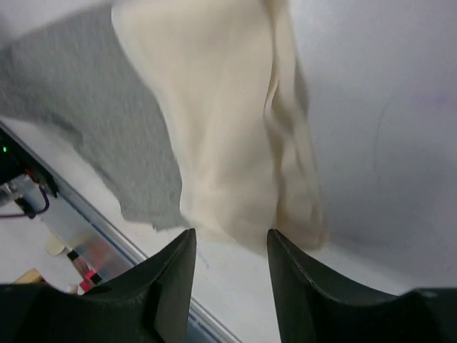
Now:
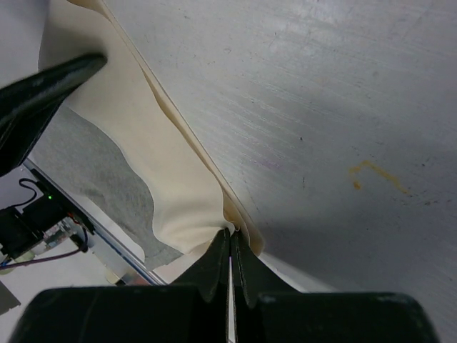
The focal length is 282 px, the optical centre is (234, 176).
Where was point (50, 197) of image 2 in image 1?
[5, 149]
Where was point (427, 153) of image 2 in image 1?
out of view
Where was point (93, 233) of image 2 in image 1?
[57, 196]
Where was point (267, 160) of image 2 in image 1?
[446, 91]
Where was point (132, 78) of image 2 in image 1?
out of view
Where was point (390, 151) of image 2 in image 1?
out of view
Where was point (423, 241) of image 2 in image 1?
out of view
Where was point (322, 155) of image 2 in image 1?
out of view
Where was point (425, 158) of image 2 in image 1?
out of view
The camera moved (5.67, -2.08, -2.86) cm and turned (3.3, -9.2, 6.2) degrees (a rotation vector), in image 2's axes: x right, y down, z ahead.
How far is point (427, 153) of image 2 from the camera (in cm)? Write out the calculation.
Same point in image 1: out of view, so can't triangulate
Depth by eye: about 6.1 cm
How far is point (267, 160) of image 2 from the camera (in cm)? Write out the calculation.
Same point in image 1: (446, 91)
Lens distortion: small
With the camera's turn undone = (446, 91) rotated by (-3.3, 9.2, -6.2) degrees = (510, 70)
Disparity in x = 510 - 267 = 243 px
Pixels from centre = 510 - 234 = 276 px
Depth = (focal length * move right - pixels from centre * move ahead) / disparity = (282 * 5.67 - 276 * (-2.86)) / 243 = (1598.94 - (-789.36)) / 243 = 2388.3 / 243 = 9.8 cm
